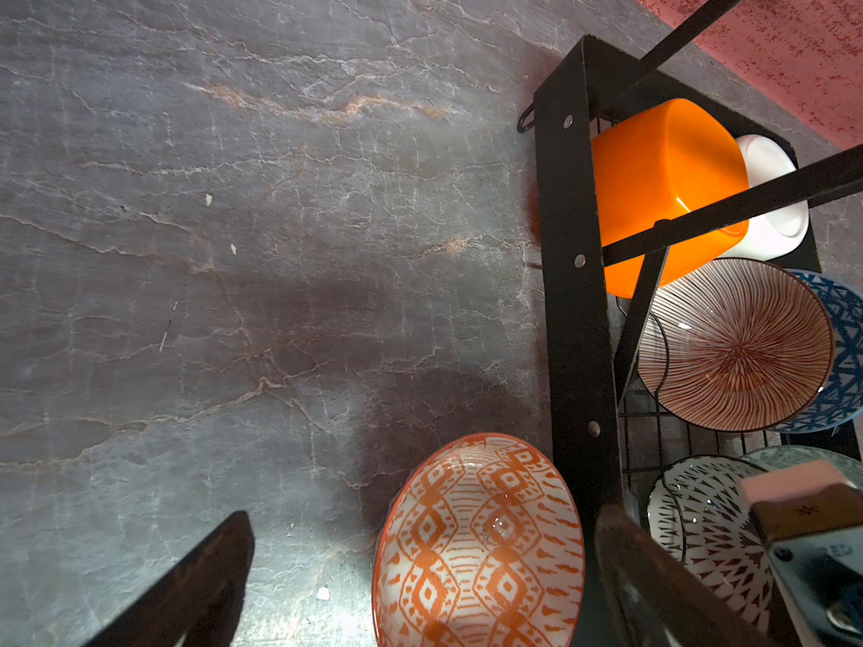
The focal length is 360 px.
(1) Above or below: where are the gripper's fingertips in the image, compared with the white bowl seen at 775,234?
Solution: below
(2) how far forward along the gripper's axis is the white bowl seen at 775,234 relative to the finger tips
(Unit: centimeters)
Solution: about 23.1 cm
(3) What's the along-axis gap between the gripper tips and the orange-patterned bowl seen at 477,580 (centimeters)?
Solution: about 6.1 cm
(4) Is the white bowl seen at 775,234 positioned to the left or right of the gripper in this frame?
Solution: right
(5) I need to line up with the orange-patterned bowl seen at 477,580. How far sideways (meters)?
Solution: right by 0.030 m
